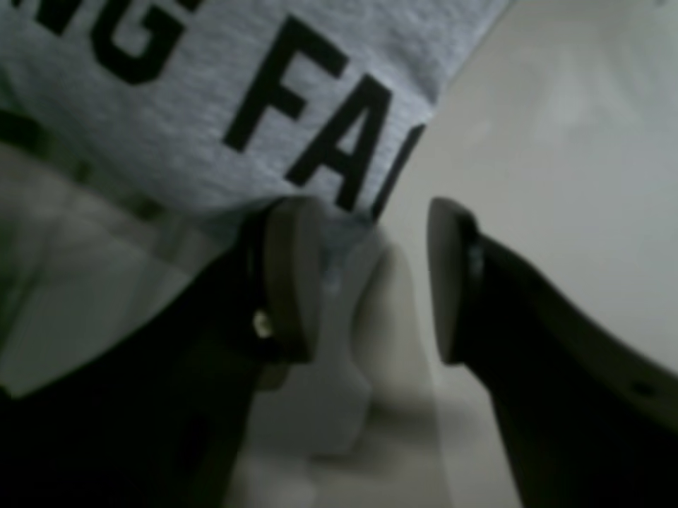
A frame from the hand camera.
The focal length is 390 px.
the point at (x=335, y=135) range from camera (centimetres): 11.8
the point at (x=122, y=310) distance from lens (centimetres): 15.4
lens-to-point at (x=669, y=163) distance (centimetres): 11.4
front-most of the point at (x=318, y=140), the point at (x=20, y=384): point at (x=318, y=140)
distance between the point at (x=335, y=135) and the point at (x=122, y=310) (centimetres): 10.5
